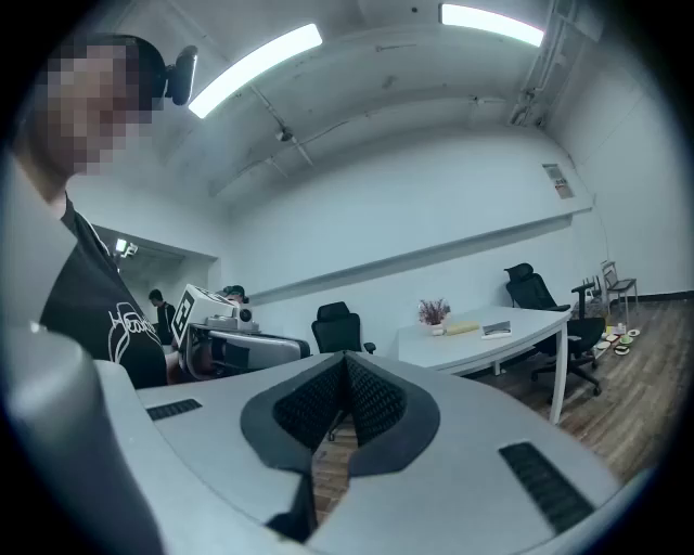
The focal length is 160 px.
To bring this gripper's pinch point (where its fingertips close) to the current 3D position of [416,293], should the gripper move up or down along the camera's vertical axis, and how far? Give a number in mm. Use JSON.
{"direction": "down", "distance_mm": 136}

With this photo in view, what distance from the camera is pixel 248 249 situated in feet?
7.153

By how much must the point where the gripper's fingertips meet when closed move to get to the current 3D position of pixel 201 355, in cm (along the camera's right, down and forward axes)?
(-15.8, 3.8, 3.3)

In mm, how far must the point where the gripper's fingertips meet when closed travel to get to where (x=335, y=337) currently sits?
1678

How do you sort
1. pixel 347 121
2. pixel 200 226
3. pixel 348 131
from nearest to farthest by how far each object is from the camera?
1. pixel 347 121
2. pixel 348 131
3. pixel 200 226

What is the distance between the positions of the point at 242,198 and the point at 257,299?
1746mm

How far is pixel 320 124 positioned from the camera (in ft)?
4.879

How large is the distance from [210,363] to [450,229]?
73.20 inches

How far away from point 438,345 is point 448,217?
4.173 feet

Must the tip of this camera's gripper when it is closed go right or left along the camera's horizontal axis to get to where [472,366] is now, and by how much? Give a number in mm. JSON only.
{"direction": "right", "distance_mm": 584}

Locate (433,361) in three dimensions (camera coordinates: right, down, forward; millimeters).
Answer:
(423, 421, 688)

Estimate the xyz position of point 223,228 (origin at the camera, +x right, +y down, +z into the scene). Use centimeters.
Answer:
(-199.9, -76.8, 227.1)

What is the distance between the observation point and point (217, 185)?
2009 millimetres

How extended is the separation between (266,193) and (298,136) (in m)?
1.012

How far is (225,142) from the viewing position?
149.1cm

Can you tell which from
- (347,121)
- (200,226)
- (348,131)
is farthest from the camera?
(200,226)

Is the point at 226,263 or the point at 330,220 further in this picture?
the point at 226,263

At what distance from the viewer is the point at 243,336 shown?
0.135 metres

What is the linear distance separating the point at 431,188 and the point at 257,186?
2473mm

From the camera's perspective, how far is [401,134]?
170.7 centimetres

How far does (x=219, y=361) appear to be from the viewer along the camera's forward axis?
13.5 cm

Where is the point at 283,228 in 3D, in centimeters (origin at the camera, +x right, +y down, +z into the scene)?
(-81.8, -61.4, 202.7)

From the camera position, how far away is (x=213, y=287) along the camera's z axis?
2.107 meters

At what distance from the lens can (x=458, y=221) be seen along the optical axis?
4.699ft

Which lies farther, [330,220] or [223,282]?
[223,282]

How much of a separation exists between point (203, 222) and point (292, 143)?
1705mm
